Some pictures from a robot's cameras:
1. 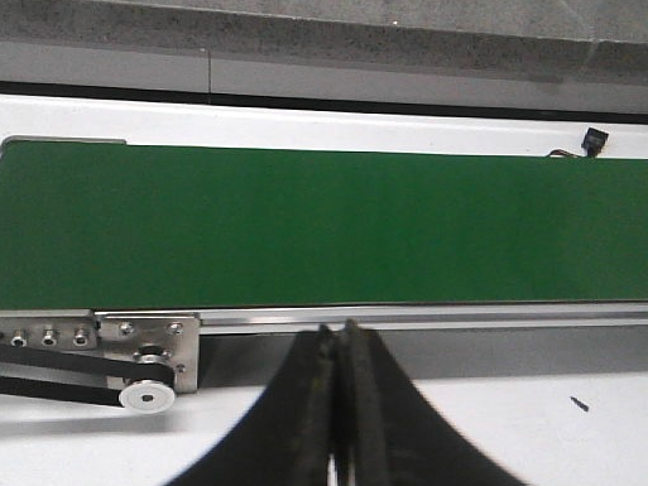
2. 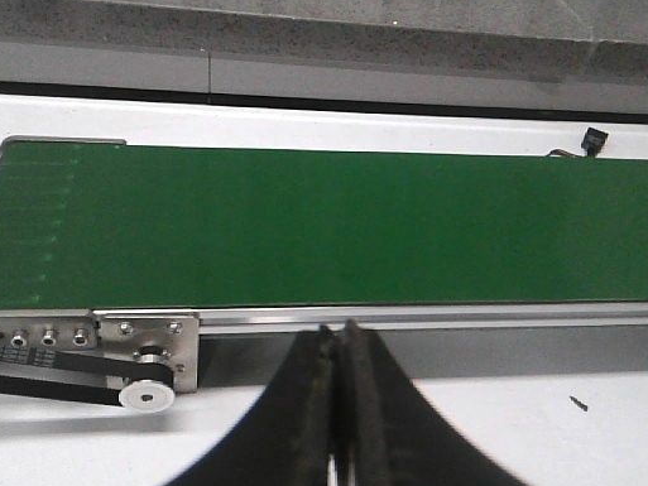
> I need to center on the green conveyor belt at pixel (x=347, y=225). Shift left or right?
Right.
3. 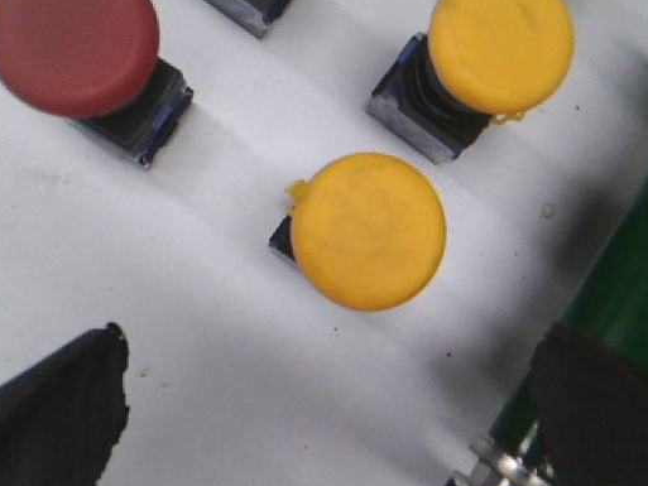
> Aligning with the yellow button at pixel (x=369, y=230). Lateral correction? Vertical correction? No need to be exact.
Right by 1 centimeter, then up by 2 centimeters.
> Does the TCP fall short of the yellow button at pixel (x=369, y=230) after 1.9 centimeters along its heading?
Yes.
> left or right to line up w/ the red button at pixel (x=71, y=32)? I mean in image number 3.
Left.
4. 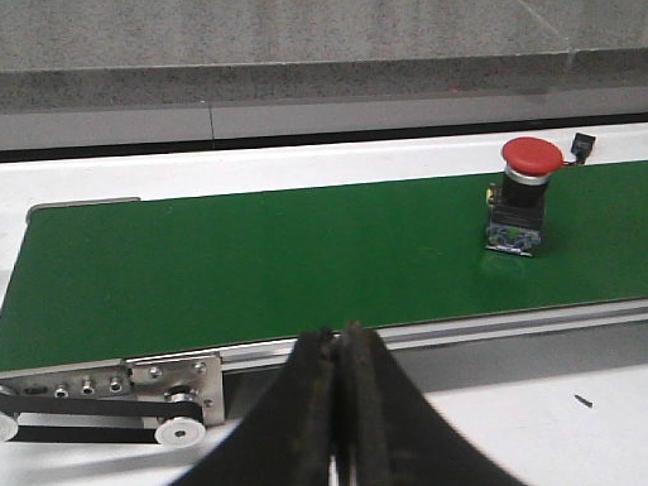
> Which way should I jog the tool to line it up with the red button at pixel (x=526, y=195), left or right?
Right.
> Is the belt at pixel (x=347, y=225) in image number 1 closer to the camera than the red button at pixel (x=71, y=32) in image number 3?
No.
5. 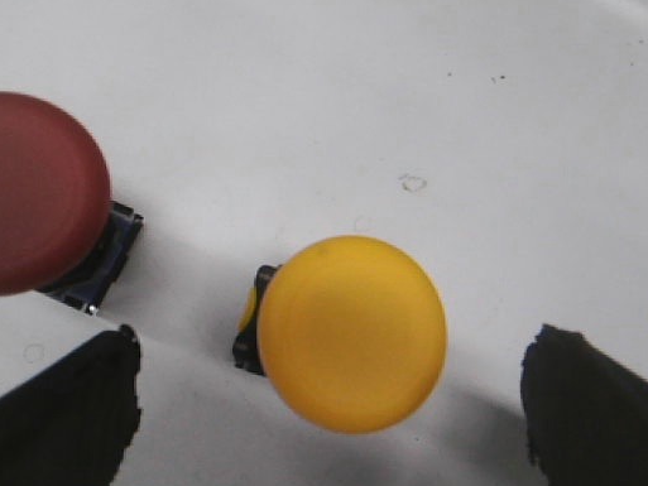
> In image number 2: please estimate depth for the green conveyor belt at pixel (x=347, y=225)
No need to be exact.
About 40 centimeters.
